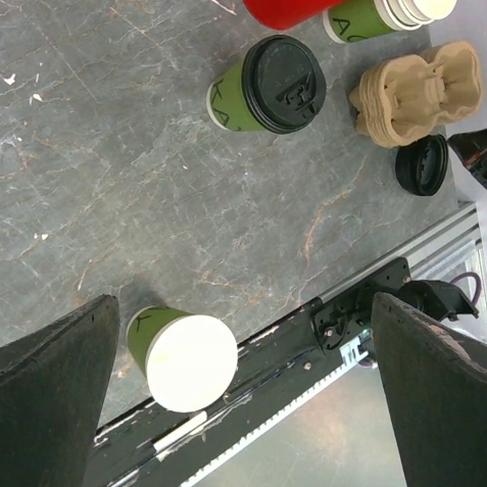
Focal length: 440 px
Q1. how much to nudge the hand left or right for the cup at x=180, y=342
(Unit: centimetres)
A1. 5.7 cm to the left

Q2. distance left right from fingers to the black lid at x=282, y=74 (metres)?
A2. 0.035 m to the right

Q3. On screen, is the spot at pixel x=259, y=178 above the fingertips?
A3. yes

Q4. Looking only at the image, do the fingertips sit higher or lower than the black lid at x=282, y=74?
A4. lower

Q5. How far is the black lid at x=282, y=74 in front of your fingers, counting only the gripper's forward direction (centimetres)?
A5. 30.1 cm

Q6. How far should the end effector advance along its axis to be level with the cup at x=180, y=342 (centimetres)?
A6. 10.0 cm

